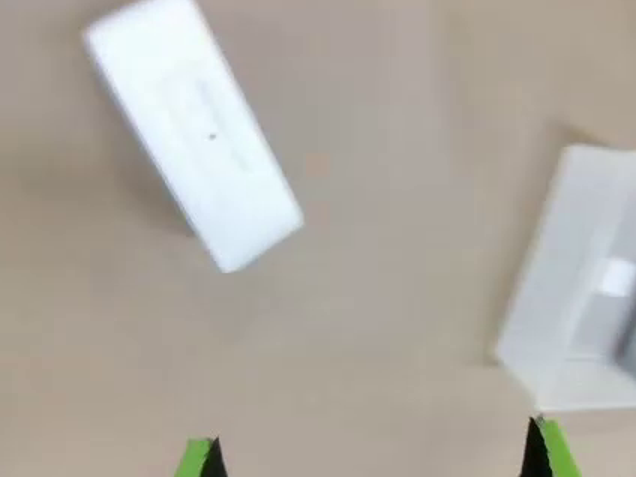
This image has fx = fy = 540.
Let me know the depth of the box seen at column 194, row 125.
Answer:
roughly 235 millimeters
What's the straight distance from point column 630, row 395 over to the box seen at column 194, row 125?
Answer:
roughly 477 millimeters
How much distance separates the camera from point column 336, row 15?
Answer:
roughly 319 millimeters
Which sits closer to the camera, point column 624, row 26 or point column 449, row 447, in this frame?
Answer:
point column 624, row 26
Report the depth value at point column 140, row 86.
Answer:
roughly 224 millimeters
